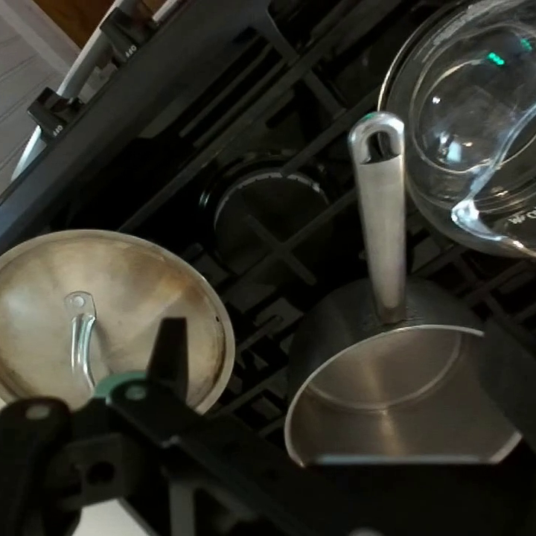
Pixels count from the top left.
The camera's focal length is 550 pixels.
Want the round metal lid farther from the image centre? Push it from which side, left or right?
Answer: right
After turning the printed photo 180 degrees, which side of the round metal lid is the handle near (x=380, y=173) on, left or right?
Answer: left
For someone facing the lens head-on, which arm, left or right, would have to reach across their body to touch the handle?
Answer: right
